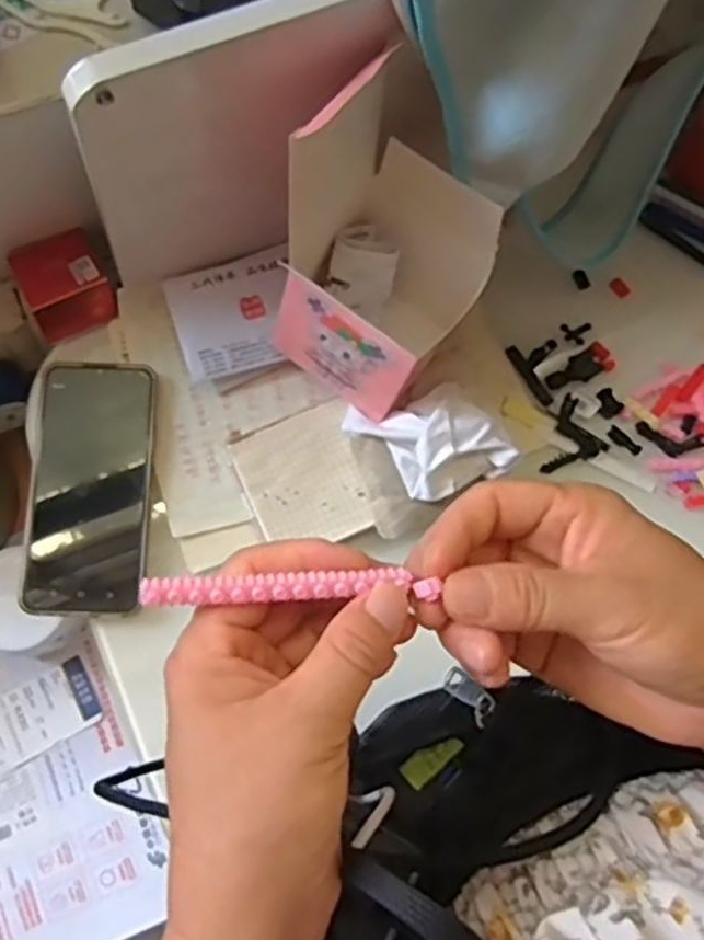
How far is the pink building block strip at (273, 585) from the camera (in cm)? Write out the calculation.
Opposite edges: (139, 590), (440, 583)
Physical size ≈ 10.0 cm
Apparent size = sqrt((440 - 139)^2 + (590 - 583)^2) = 301 px
Focal length ≈ 780 px
Depth = focal length * physical size / apparent size = 780 * 10.0 / 301 = 25.9 cm
